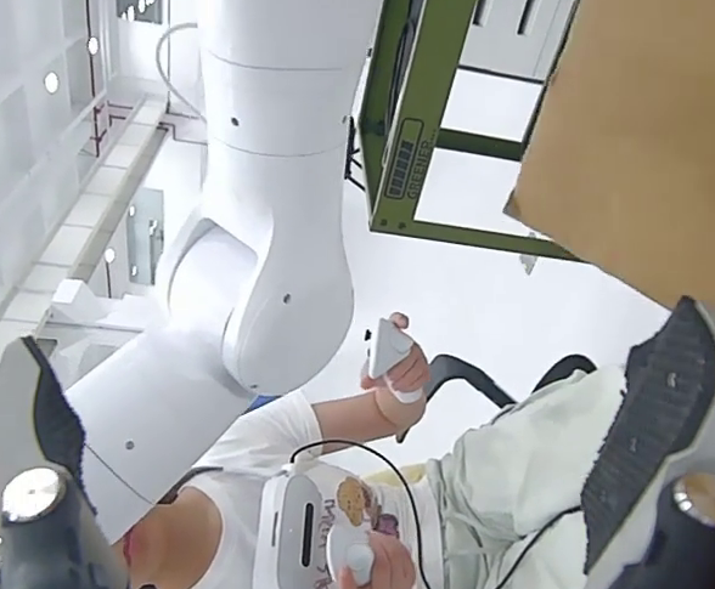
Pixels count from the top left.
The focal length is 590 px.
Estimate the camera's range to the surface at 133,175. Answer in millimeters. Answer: 6182
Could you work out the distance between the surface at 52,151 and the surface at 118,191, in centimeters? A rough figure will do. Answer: 74
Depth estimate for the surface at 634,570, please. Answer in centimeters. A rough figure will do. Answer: 7
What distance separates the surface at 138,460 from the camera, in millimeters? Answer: 341
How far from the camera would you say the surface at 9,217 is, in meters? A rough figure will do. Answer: 5.37
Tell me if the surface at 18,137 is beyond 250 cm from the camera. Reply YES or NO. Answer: YES
